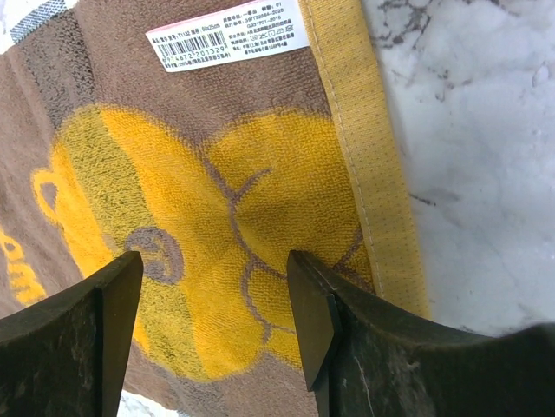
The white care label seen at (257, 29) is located 83 mm from the end effector's fingertips.
